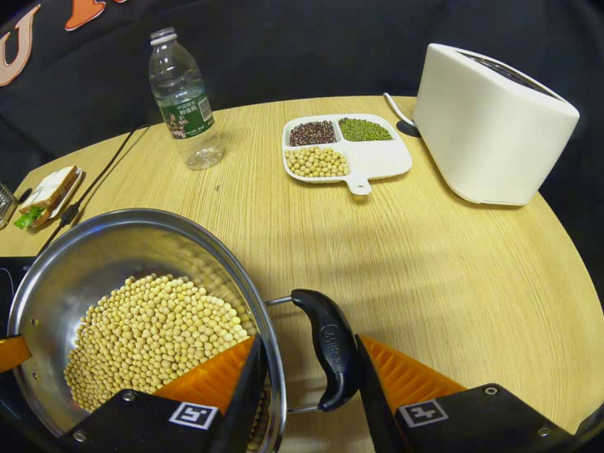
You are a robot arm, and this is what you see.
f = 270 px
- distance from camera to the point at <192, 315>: 0.196 m
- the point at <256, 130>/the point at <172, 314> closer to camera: the point at <172, 314>
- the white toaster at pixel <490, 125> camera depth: 0.178 m
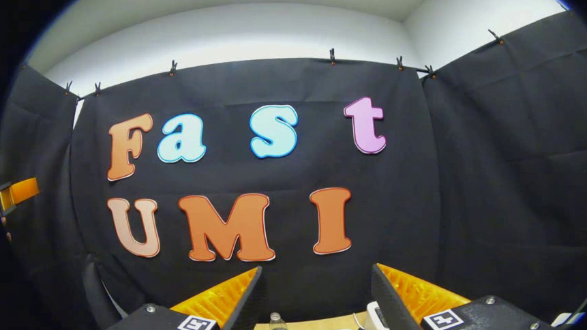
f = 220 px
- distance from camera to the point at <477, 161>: 0.630 m
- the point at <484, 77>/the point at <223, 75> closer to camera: the point at <484, 77>
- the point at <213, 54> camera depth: 0.985 m
